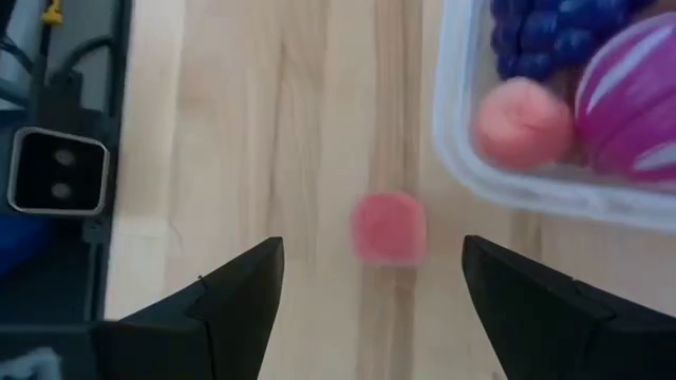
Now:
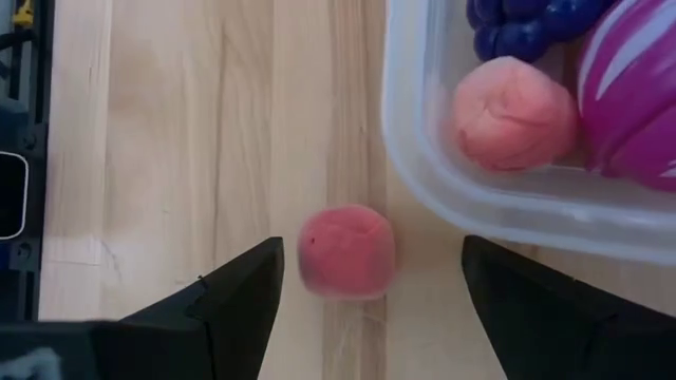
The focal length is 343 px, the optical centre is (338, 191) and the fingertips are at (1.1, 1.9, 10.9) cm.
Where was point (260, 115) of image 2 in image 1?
[312, 114]
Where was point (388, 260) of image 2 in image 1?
[421, 236]
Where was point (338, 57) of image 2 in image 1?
[381, 67]
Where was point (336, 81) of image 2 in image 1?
[379, 88]
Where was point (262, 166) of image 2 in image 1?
[313, 158]
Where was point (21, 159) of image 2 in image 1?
[101, 147]
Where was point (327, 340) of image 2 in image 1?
[366, 301]
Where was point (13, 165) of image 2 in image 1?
[95, 151]
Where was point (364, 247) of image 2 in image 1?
[399, 228]
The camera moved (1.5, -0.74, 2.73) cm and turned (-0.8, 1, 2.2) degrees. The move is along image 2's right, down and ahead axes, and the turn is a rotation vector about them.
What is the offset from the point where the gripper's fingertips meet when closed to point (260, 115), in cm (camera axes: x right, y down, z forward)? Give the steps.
Same point in image 1: (312, 114)
Lens distortion: small
Corrected for the turn = (312, 114) rotated by (0.8, -1, -2.2) degrees = (303, 110)
Disparity in x = 303 − 260 = 43 px
Pixels from centre = 303 − 338 = -35 px
Depth = (focal length × move right − pixels from centre × move ahead) / disparity = (343 × 1.5 − (-35) × 2.73) / 43 = (514.5 − (-95.55)) / 43 = 610.05 / 43 = 14.2 cm
Right of the camera = (x − centre x) × depth / focal length = (260 − 338) × 14.2 / 343 = -3.2 cm
Down from the camera = (y − centre y) × depth / focal length = (115 − 191) × 14.2 / 343 = -3.1 cm
From the fingertips = (right, down, depth) − fingertips = (-3.2, -3.1, 14.2) − (1.1, 1.9, 10.9) = (-4.3, -5.0, 3.3) cm
Is that point where the fingertips would close? no
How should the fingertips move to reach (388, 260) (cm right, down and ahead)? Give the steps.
Same point in image 1: (421, 236)
Lens distortion: small
Corrected for the turn = (421, 236) rotated by (0.8, -1, -2.2) degrees = (416, 228)
Disparity in y = 228 − 260 = -32 px
Pixels from centre = 228 − 191 = 37 px
Depth = (focal length × move down − pixels from centre × move ahead) / disparity = (343 × (-0.74) − 37 × 2.73) / (-32) = (-253.82 − 101.01) / (-32) = -354.83 / (-32) = 11.1 cm
Right of the camera = (x − centre x) × depth / focal length = (388 − 338) × 11.1 / 343 = 1.6 cm
Down from the camera = (y − centre y) × depth / focal length = (260 − 191) × 11.1 / 343 = 2.2 cm
From the fingertips = (right, down, depth) − fingertips = (1.6, 2.2, 11.1) − (1.1, 1.9, 10.9) = (0.5, 0.3, 0.2) cm
Is that point where the fingertips would close? yes
